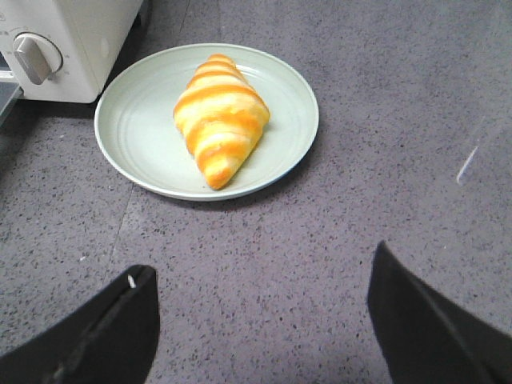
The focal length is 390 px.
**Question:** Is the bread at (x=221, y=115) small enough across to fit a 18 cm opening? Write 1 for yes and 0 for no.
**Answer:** 1

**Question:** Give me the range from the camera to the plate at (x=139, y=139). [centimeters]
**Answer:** 35.7 cm

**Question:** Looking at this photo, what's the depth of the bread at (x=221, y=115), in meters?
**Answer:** 0.321 m

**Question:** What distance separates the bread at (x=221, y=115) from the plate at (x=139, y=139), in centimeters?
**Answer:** 8.6 cm

